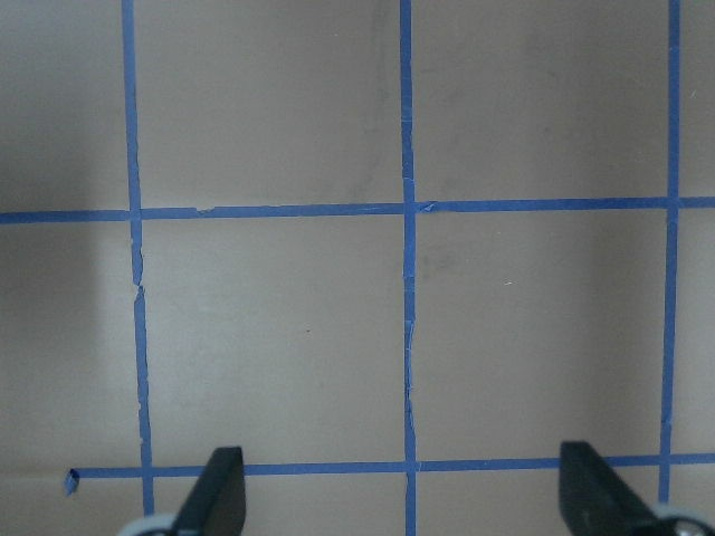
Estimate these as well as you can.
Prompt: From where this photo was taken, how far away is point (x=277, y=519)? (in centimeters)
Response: It's roughly 48.6 cm from the lens.

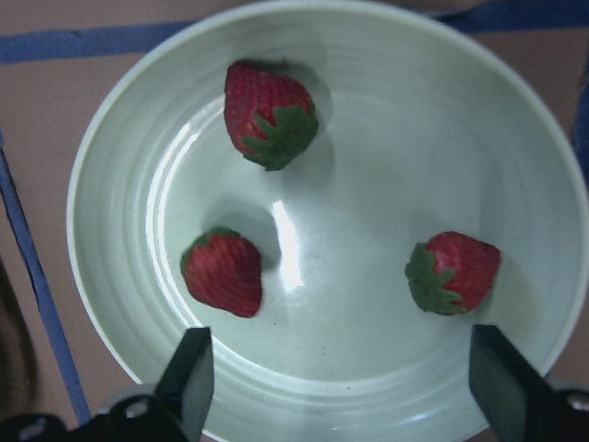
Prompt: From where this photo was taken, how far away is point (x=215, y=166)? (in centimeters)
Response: It's roughly 21.0 cm from the lens.

